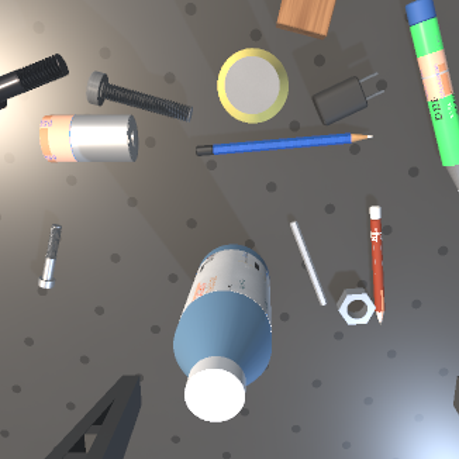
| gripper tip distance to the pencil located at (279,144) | 11.6 inches |
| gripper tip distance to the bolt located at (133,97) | 12.1 inches |
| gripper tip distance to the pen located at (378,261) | 12.2 inches |
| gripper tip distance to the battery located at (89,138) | 11.7 inches |
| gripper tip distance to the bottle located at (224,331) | 6.8 inches |
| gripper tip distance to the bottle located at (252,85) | 8.3 inches |
